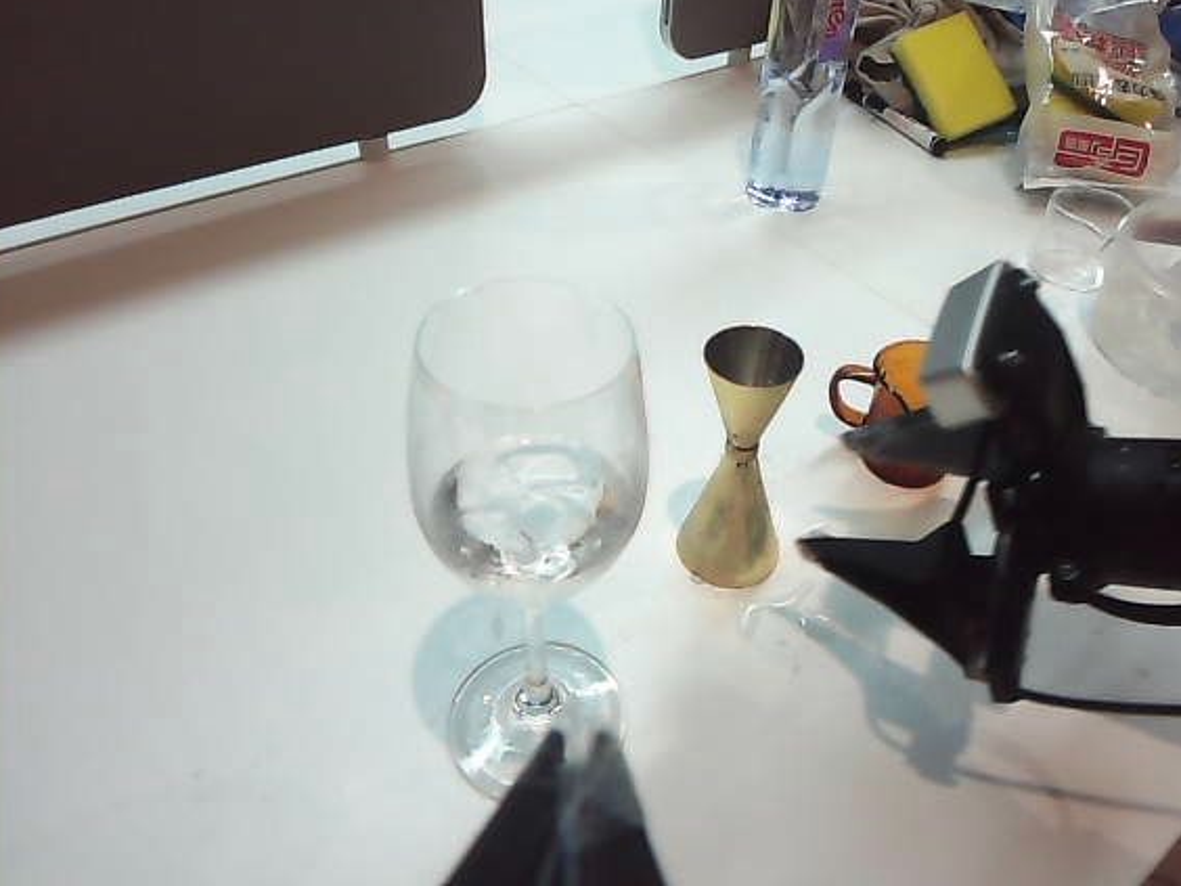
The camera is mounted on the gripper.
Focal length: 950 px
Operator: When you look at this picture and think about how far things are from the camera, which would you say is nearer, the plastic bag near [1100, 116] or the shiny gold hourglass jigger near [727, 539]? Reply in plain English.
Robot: Going with the shiny gold hourglass jigger.
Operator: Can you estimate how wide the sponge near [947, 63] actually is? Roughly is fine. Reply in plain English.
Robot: Best guess: 7 cm.
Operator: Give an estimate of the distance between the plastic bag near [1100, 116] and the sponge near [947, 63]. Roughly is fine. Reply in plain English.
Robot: Close to 14 cm.
